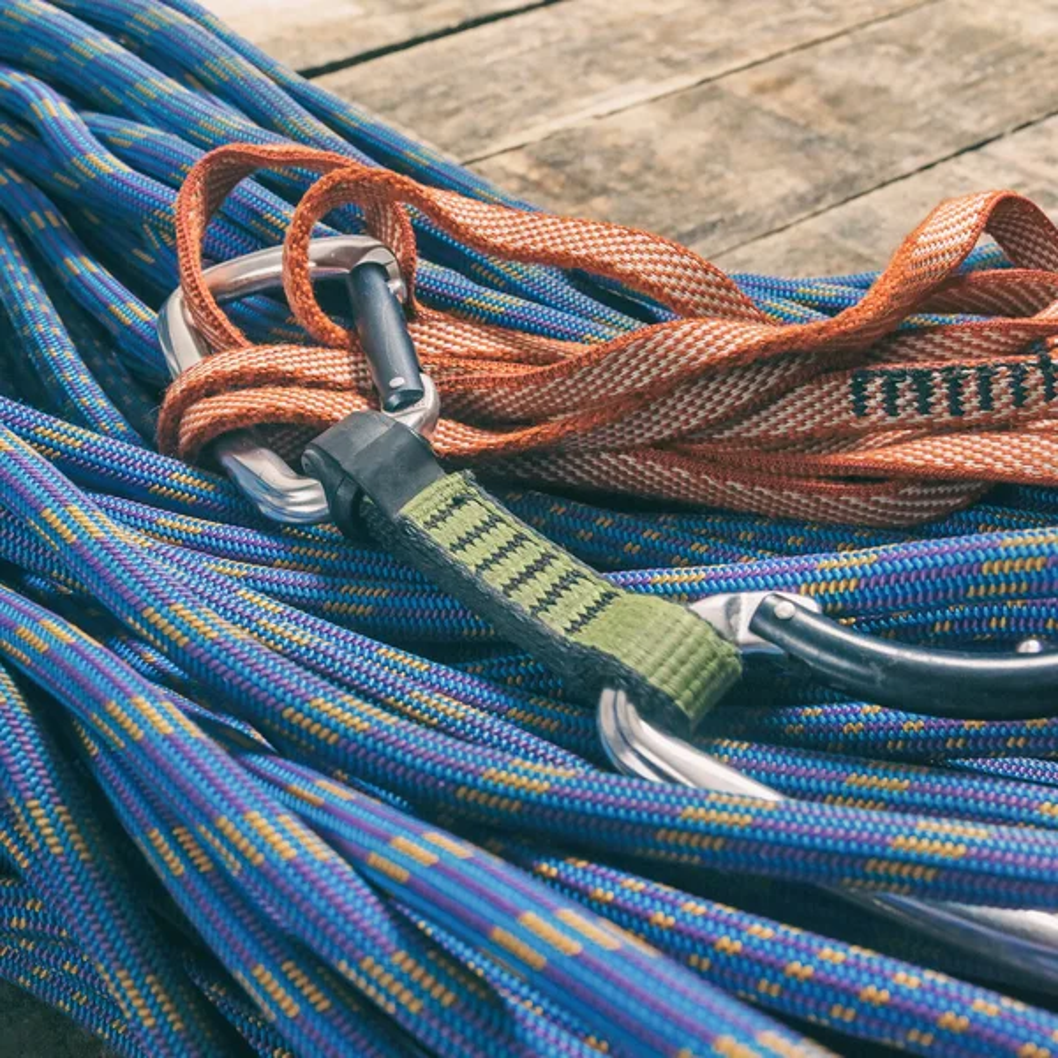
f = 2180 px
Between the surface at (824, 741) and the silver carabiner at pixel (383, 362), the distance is 5.1 inches.
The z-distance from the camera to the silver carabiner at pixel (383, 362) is 19.0 inches.
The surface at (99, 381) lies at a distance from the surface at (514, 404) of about 4.6 inches.
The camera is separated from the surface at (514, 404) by 19.2 inches.
